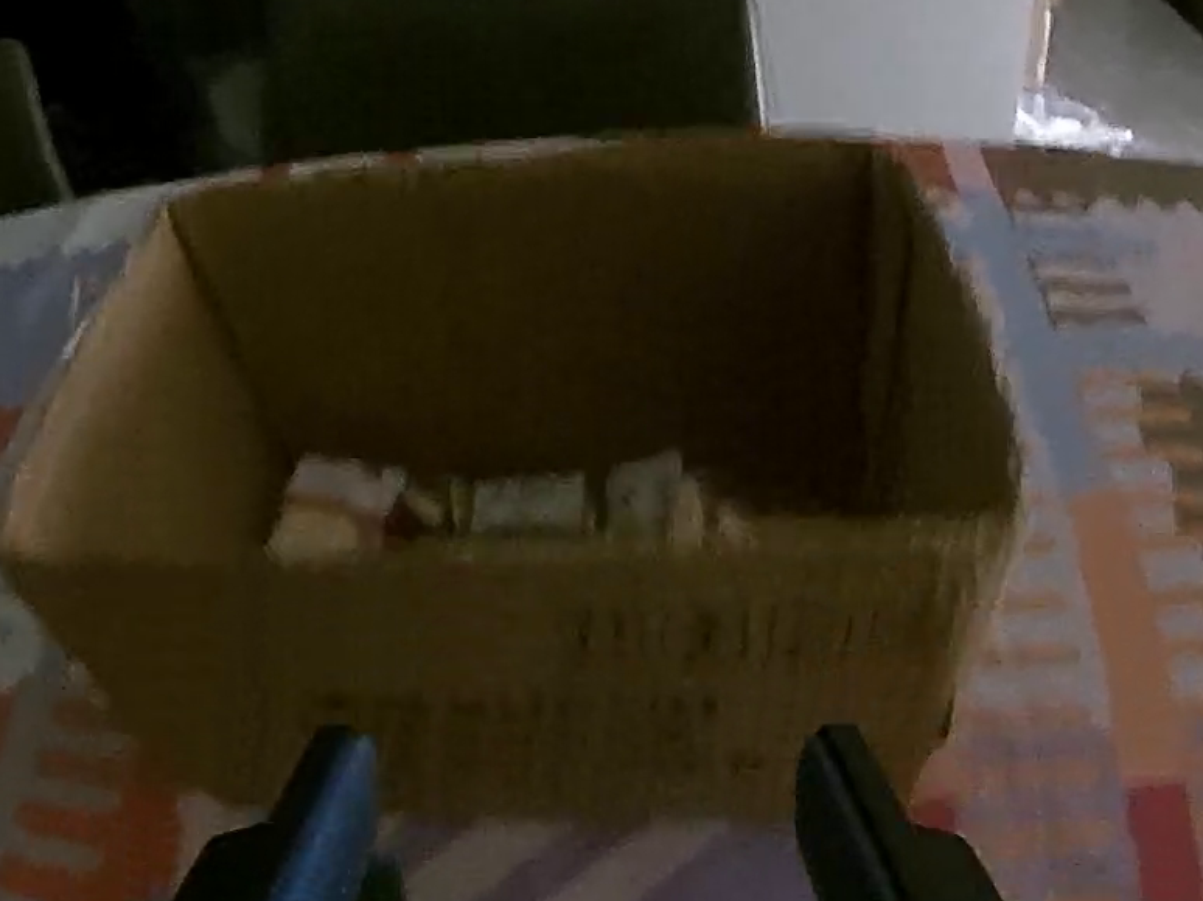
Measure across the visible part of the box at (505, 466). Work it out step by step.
Actual span ≈ 19.2 cm
Opposite edges: (499, 161), (512, 810)
Span in pixels = √((512 − 499)² + (810 − 161)²) = 649 px
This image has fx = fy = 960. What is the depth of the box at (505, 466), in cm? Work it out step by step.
Distance = focal length × actual span / span in pixels = 960 × 19.2 / 649 = 28.4 cm
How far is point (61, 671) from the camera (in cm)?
35.0
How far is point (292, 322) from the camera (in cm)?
31.6
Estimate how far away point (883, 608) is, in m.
0.181
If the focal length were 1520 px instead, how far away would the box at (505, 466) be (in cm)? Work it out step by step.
Distance = focal length × actual span / span in pixels = 1520 × 19.2 / 649 = 45.0 cm
